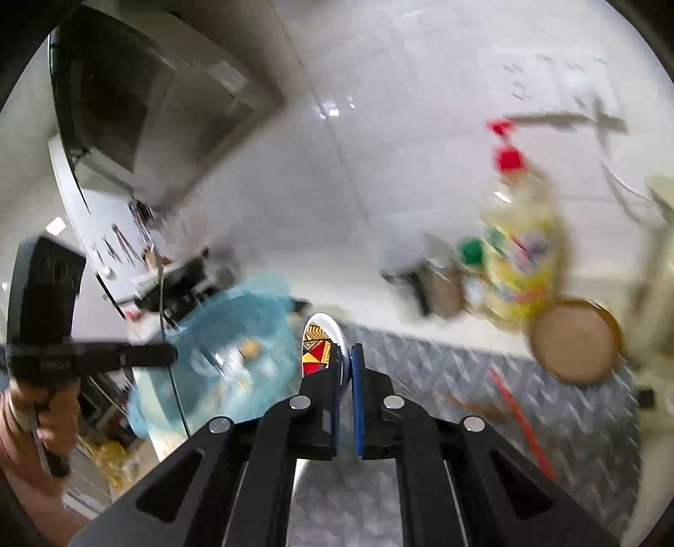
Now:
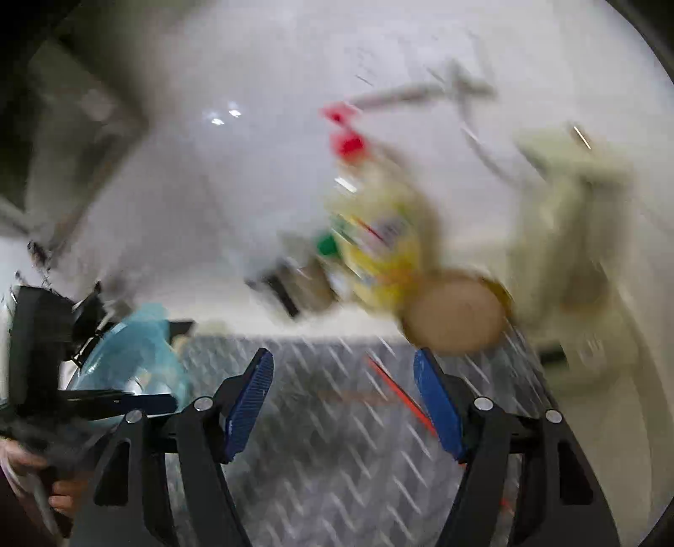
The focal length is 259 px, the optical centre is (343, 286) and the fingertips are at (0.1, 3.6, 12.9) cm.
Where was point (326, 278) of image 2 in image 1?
[461, 285]
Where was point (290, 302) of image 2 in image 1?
[425, 301]
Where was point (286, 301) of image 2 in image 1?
[421, 300]
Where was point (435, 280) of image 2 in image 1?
[562, 306]
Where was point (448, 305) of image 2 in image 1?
[570, 332]
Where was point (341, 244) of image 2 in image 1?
[487, 254]
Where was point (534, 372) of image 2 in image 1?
[632, 413]
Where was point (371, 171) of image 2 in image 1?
[527, 190]
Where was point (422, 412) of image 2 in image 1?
[529, 432]
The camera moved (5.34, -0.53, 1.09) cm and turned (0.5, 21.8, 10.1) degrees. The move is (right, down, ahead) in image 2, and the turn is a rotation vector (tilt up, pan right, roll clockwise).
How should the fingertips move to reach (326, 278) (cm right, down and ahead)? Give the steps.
Match in image 1: (461, 285)
Lens distortion: too large to triangulate
Depth by eye ≈ 37.1 cm
Right of the camera = (x − centre x) × depth ÷ focal length = (326 − 343) × 37.1 ÷ 259 = -2.4 cm
Down from the camera = (y − centre y) × depth ÷ focal length = (278 − 286) × 37.1 ÷ 259 = -1.1 cm
Offset = (right, down, depth) − fingertips = (-2.4, -1.1, 37.1) − (0.1, 3.6, 12.9) = (-2.5, -4.7, 24.2) cm
Would the fingertips close on that exact spot? no
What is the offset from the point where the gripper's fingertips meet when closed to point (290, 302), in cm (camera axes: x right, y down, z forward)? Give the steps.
Match in image 1: (425, 301)
Lens distortion: too large to triangulate
Depth by eye ≈ 37.7 cm
Right of the camera = (x − centre x) × depth ÷ focal length = (290 − 343) × 37.7 ÷ 259 = -7.7 cm
Down from the camera = (y − centre y) × depth ÷ focal length = (302 − 286) × 37.7 ÷ 259 = 2.3 cm
Offset = (right, down, depth) − fingertips = (-7.7, 2.3, 37.7) − (0.1, 3.6, 12.9) = (-7.8, -1.3, 24.8) cm
Would the fingertips close on that exact spot? no
